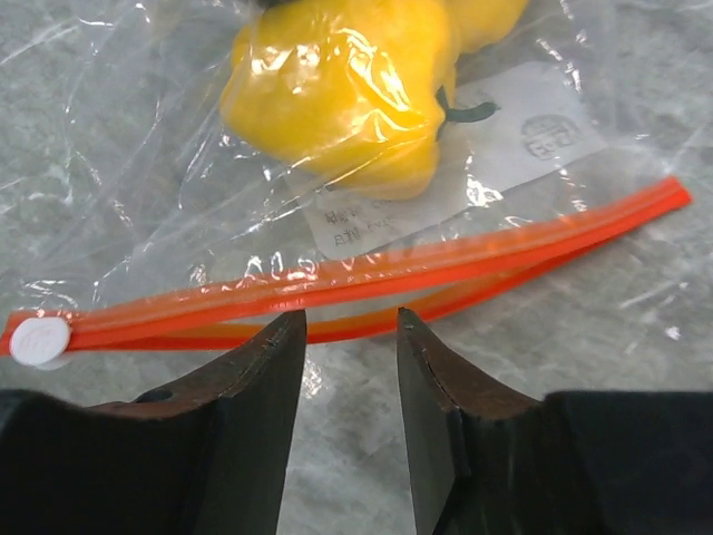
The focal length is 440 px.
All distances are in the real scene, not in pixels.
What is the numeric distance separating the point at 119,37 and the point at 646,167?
0.266 metres

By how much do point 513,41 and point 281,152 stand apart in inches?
4.84

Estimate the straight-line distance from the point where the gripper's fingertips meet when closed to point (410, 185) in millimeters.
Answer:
60

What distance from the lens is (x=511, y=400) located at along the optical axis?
0.073 m

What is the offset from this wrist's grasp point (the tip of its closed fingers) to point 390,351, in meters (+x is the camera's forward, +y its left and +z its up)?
(0.043, -0.016, -0.019)

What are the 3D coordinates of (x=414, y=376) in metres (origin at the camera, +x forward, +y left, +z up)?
(0.094, -0.011, -0.024)

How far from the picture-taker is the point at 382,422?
0.189 metres

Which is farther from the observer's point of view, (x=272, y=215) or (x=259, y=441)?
(x=272, y=215)

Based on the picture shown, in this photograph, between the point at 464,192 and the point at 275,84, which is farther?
the point at 464,192

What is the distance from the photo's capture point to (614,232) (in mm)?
179

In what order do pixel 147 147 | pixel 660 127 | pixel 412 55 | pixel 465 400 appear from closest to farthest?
pixel 465 400, pixel 412 55, pixel 660 127, pixel 147 147

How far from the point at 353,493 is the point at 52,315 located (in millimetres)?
134

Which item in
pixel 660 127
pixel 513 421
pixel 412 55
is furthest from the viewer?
pixel 660 127

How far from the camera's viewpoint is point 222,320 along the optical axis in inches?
5.40

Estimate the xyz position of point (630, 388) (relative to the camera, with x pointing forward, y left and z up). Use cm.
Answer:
(18.6, -11.3, -5.3)

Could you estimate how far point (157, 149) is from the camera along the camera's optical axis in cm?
21.7

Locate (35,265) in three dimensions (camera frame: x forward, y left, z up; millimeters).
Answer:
(217, 166, 0)

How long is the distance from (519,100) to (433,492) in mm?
181

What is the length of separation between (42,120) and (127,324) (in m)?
0.166

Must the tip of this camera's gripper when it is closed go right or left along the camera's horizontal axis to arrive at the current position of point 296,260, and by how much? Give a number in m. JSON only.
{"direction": "left", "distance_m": 0.026}

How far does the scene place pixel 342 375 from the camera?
7.61 inches

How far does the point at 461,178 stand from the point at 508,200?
23mm

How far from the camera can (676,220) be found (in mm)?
185

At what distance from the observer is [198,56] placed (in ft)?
0.725

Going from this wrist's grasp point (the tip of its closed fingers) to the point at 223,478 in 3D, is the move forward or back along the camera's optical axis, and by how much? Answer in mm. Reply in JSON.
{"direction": "back", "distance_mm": 82}

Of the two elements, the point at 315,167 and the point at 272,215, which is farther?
the point at 272,215

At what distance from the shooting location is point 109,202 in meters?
0.217
